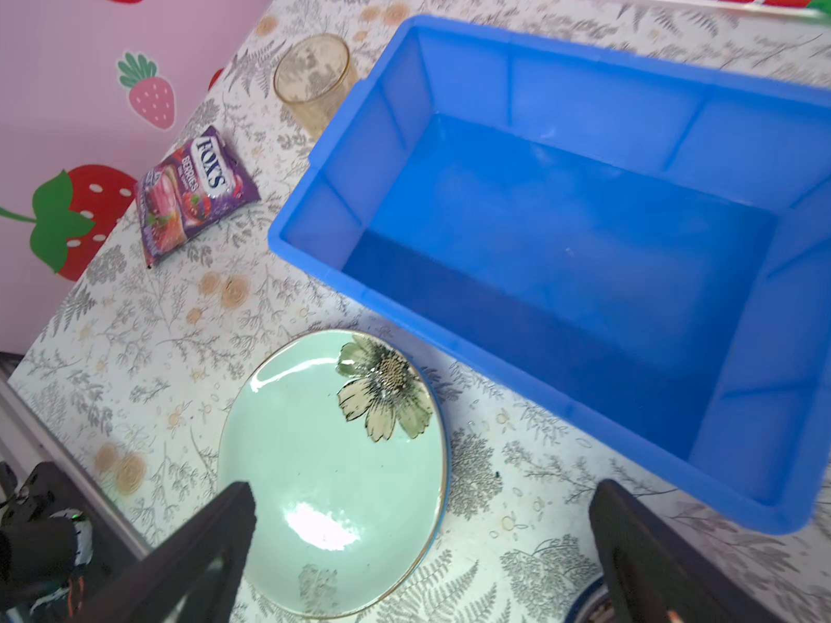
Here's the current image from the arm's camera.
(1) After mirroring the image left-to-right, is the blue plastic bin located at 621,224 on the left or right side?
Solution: Left.
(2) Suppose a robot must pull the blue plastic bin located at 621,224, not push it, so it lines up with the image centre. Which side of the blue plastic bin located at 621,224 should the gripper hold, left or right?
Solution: Left.
